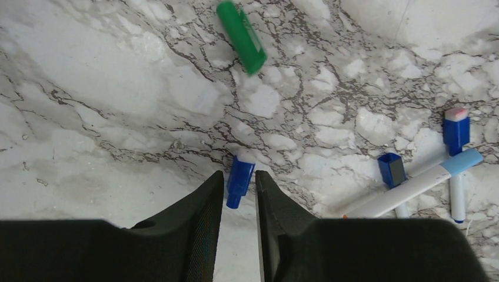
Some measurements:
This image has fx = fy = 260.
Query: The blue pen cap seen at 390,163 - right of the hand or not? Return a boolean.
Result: True
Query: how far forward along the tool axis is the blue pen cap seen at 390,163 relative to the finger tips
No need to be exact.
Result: 3 centimetres.
